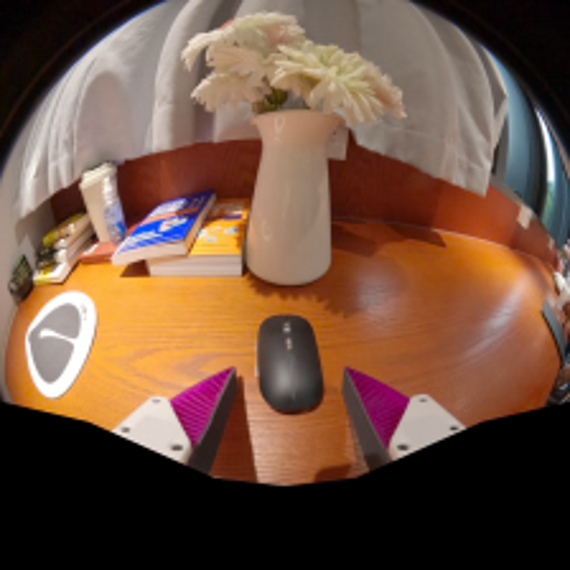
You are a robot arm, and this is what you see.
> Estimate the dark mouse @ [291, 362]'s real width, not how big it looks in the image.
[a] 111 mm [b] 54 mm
[b]
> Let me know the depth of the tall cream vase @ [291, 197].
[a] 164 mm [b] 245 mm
[b]
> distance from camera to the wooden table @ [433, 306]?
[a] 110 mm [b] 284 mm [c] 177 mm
[b]
